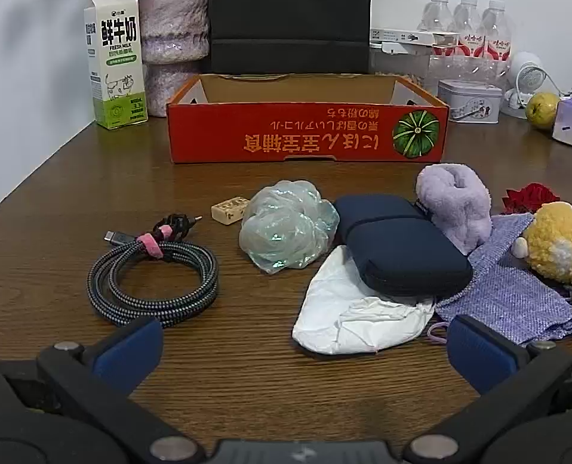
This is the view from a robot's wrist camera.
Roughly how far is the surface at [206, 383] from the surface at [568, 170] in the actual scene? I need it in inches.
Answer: 21.1in.
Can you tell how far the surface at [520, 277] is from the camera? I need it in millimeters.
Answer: 290mm.
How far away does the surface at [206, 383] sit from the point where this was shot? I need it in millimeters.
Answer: 222mm.
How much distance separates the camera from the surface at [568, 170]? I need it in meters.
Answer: 0.511m.
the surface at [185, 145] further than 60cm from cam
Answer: No.
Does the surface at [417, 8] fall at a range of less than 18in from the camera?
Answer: No.
